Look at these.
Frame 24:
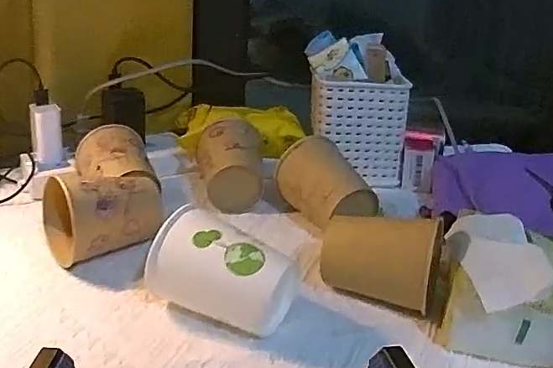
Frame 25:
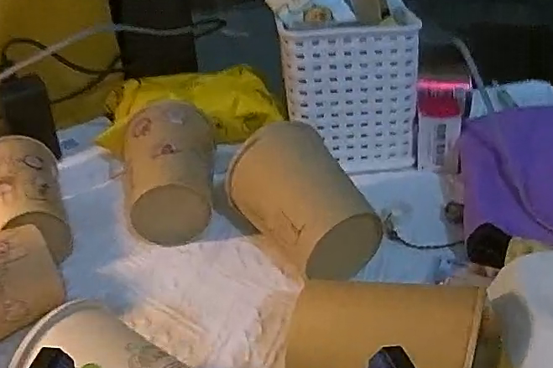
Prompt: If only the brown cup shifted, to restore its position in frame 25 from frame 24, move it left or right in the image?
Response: right

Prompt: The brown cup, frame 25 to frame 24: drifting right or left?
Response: left

